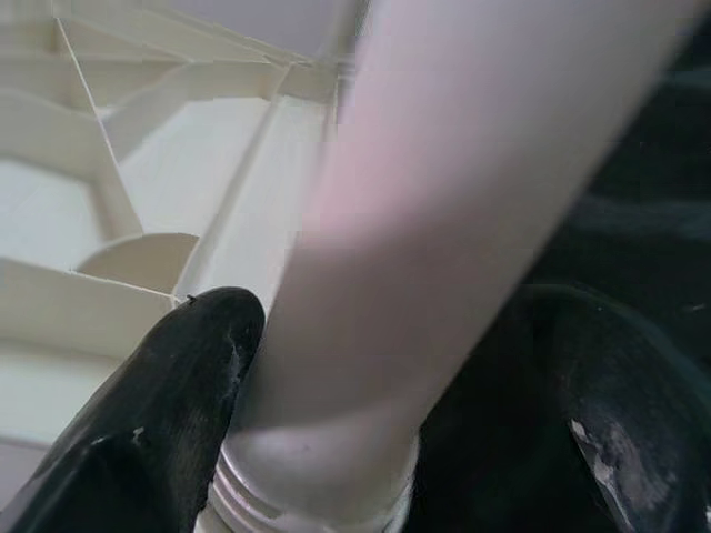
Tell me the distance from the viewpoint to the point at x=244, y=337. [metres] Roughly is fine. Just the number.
0.08
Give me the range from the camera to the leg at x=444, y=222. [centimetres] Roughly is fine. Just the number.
6
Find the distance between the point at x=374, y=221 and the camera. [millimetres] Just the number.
66
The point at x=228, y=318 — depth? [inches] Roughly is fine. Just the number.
3
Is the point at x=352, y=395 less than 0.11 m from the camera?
yep
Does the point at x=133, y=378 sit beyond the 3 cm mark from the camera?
yep
